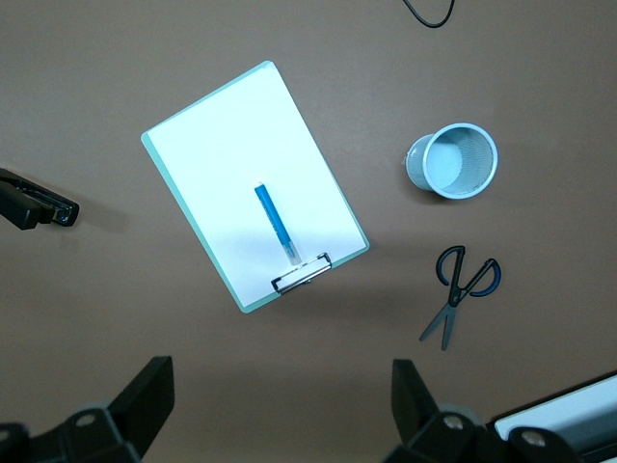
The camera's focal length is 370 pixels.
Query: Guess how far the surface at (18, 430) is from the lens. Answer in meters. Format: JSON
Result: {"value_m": 0.106}
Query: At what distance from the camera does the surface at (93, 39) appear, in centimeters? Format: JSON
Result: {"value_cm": 52.9}
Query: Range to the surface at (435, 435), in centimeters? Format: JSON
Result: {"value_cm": 10.0}
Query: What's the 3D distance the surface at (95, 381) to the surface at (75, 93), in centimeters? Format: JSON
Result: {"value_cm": 45.0}
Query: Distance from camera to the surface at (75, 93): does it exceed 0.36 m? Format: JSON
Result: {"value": true}
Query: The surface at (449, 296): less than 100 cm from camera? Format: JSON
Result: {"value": true}
